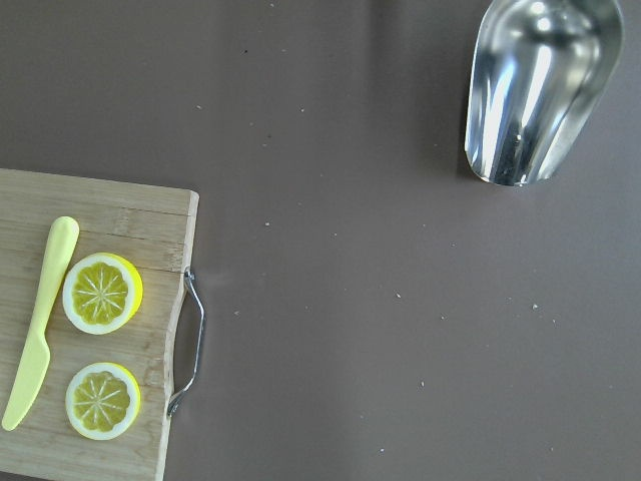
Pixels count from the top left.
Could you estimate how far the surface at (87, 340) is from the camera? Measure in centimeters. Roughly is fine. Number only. 36
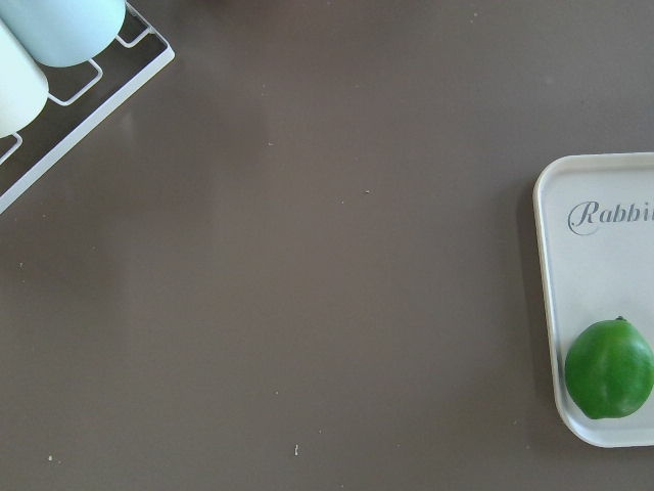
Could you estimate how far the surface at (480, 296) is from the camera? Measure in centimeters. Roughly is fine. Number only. 37
